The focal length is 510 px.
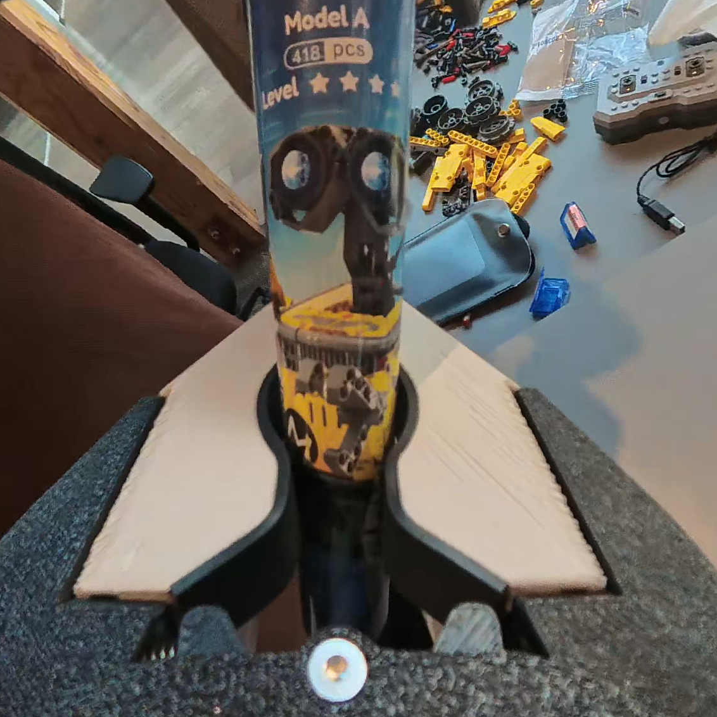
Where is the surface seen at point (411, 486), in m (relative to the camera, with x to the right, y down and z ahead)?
(0.008, 0.019, 0.078)

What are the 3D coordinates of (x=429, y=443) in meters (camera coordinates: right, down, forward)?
(0.012, 0.014, 0.086)

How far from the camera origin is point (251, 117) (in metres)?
2.229

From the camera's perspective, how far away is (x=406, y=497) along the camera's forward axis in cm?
7.6

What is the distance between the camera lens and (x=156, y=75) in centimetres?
304.9

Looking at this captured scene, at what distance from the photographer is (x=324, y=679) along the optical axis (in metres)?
0.052

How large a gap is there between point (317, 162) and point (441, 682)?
0.066m

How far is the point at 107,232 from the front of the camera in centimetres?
28.4

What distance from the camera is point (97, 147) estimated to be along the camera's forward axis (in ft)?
4.517

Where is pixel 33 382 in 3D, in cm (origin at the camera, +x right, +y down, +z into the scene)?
(-14.0, 1.0, 21.5)

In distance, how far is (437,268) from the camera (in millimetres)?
504

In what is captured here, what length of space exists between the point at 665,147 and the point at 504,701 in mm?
516

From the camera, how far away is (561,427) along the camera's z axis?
0.090m

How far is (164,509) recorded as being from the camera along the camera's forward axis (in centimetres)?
7.2
